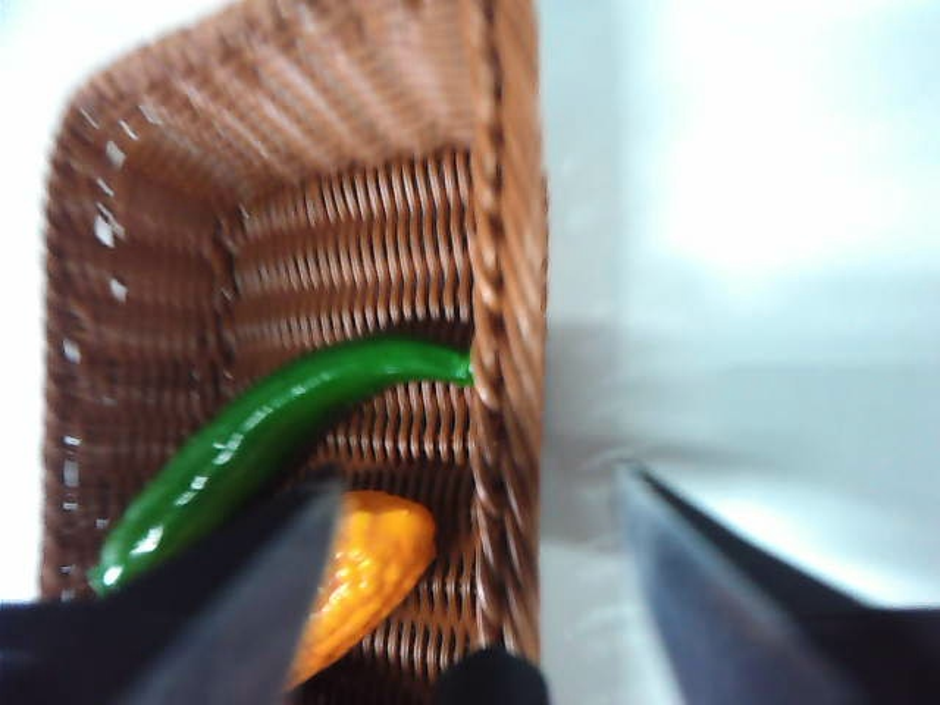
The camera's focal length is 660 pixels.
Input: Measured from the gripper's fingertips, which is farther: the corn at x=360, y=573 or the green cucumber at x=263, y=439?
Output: the green cucumber
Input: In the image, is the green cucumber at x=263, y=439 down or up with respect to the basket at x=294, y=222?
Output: down
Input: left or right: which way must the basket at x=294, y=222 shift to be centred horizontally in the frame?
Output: right
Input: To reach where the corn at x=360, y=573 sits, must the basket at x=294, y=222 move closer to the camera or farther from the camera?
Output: closer
